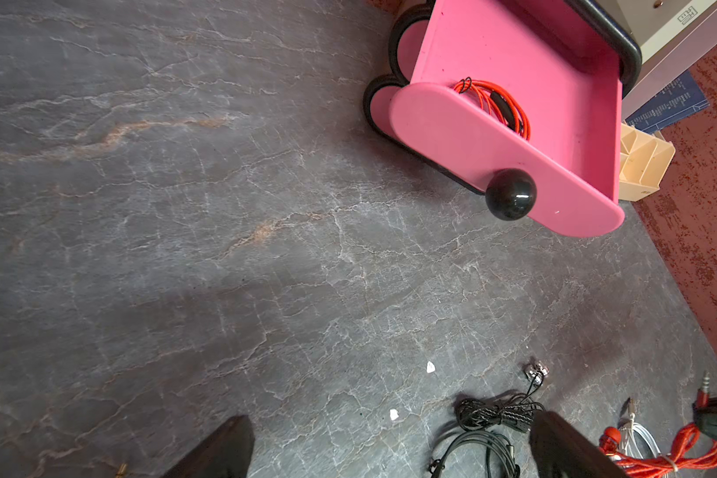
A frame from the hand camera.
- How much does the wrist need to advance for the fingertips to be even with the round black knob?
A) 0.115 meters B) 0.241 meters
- A
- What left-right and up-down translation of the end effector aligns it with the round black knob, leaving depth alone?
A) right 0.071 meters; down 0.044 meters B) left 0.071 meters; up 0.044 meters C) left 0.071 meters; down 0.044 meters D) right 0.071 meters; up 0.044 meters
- D
